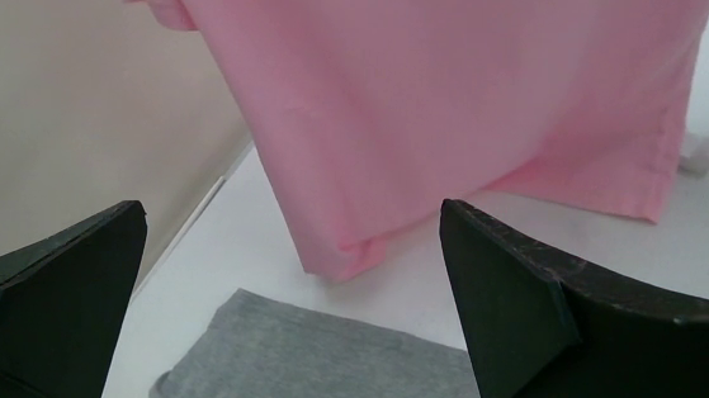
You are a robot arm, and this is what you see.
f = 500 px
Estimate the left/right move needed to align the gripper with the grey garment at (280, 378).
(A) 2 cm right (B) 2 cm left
B
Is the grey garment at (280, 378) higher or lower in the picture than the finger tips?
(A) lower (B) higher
A
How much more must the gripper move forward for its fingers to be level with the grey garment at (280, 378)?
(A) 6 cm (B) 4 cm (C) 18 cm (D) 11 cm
A
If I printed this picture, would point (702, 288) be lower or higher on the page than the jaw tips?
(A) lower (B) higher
A
